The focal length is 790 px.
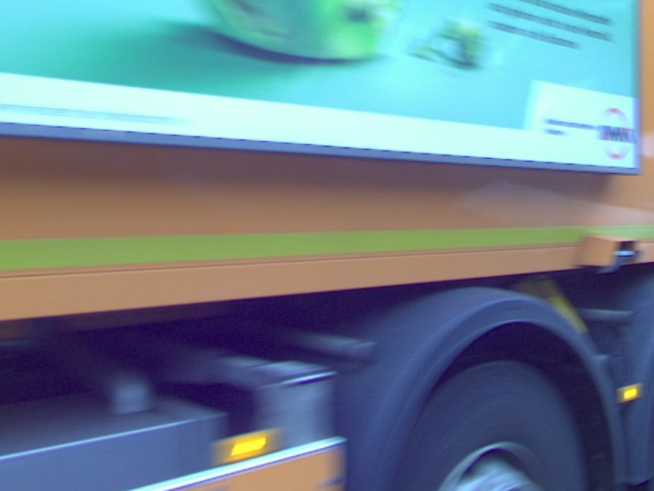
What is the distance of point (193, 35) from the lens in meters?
1.50

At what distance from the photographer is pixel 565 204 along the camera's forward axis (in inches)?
102

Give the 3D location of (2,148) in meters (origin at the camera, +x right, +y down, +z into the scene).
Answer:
(-0.47, -0.13, 1.13)

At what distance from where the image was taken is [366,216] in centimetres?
197

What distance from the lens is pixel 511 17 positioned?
2.04 m

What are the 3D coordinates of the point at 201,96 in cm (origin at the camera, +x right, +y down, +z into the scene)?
(-25, -28, 154)

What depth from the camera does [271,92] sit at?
147cm

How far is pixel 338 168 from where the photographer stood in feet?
5.26

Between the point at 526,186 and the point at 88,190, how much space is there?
4.71 feet

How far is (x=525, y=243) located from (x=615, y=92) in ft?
1.90

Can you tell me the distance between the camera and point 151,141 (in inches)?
49.3

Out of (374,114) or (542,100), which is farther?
(542,100)

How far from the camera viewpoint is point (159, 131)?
49.9 inches

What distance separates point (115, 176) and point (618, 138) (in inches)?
69.3

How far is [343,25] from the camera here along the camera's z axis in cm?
176

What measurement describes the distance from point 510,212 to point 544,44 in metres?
0.49

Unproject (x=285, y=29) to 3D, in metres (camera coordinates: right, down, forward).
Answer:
(-0.08, -0.41, 1.53)

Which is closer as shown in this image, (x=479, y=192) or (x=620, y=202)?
(x=479, y=192)

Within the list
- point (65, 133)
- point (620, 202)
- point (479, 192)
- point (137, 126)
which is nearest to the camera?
point (65, 133)

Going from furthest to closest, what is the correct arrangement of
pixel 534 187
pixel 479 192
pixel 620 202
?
pixel 620 202, pixel 534 187, pixel 479 192

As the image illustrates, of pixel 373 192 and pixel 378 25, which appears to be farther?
pixel 373 192

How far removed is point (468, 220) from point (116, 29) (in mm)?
1257

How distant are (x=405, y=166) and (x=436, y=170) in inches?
5.0
